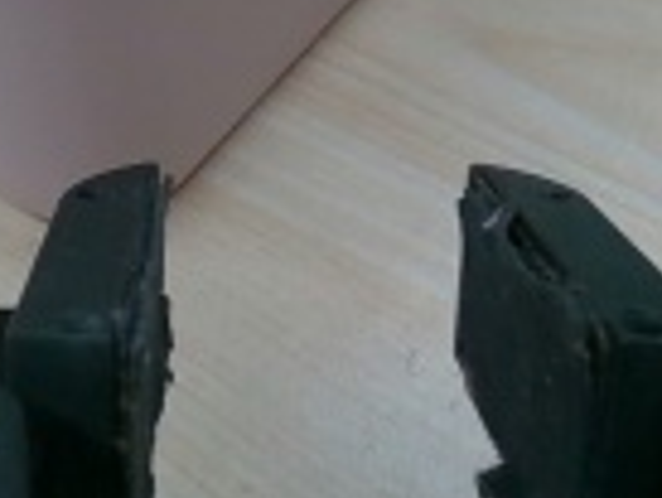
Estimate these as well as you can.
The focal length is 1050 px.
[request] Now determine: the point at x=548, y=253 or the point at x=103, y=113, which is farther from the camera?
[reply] point at x=103, y=113
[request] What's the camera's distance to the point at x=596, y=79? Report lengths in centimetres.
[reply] 19.0
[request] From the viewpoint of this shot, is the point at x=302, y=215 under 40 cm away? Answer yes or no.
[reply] yes
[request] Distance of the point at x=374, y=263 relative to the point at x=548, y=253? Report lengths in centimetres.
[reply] 8.2
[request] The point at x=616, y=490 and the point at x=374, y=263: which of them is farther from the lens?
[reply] point at x=374, y=263
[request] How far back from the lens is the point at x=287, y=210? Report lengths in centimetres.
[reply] 17.4
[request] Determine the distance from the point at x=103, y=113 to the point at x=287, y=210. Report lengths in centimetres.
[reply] 4.4
